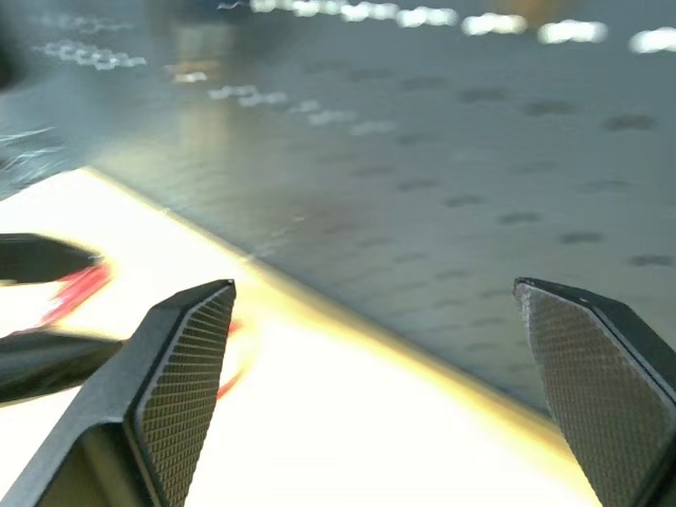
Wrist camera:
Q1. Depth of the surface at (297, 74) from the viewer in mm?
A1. 190

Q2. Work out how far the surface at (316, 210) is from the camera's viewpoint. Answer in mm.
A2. 245

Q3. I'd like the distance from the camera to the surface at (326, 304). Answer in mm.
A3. 307

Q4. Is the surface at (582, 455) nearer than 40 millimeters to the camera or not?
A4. no

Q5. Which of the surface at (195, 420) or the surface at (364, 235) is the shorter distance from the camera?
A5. surface at (195, 420)

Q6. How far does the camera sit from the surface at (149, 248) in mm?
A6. 404

